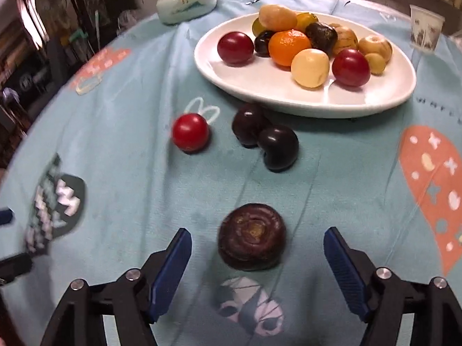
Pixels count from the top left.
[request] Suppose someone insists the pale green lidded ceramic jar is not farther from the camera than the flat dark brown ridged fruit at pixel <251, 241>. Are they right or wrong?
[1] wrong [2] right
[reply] 1
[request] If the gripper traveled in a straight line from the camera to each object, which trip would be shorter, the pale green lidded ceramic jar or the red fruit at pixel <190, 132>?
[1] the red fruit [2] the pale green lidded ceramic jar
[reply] 1
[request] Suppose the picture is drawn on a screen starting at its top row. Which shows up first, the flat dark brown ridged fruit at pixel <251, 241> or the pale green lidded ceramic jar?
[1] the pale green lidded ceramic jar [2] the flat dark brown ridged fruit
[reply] 1
